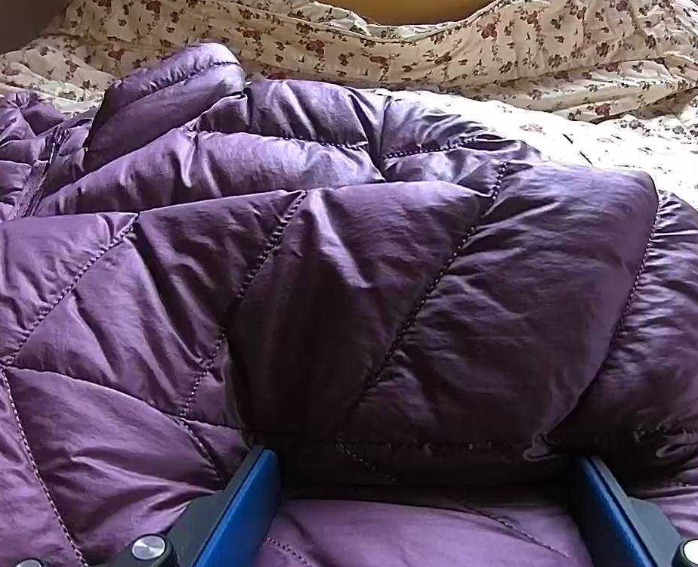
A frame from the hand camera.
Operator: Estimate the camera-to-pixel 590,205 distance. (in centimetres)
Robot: 9.5cm
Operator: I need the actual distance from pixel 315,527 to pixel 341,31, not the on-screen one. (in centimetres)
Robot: 67.2cm
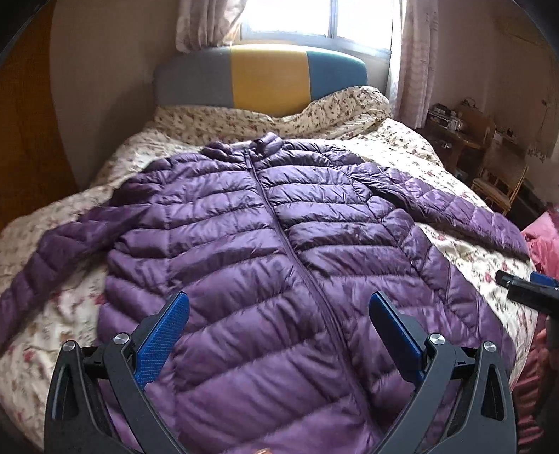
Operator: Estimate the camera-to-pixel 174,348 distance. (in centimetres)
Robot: 14.4cm
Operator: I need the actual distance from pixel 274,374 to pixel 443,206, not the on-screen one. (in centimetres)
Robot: 39.4cm
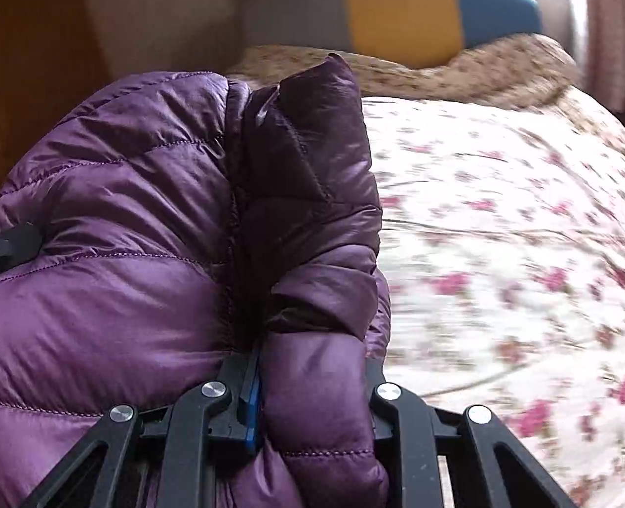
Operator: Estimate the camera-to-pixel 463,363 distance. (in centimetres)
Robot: 17.4cm
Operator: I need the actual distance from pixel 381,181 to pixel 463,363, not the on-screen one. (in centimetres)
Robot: 21.4cm
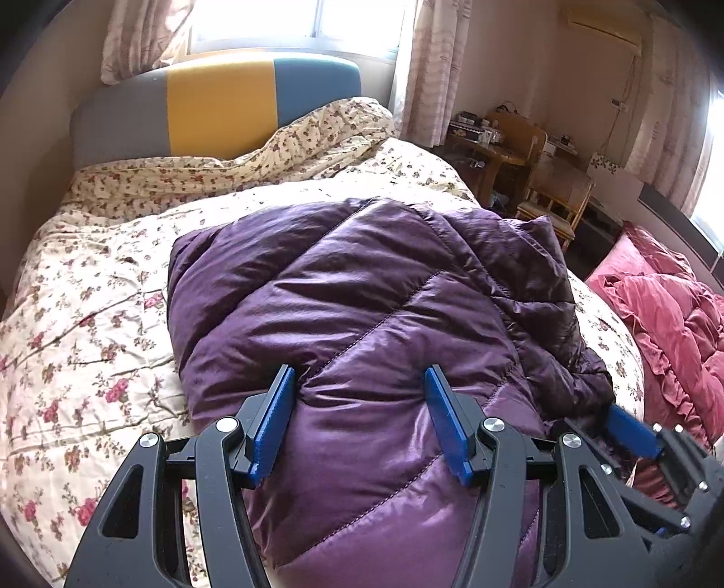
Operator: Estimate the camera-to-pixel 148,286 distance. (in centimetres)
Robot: 25.9cm
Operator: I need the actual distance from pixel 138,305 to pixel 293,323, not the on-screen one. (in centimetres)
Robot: 24.6cm
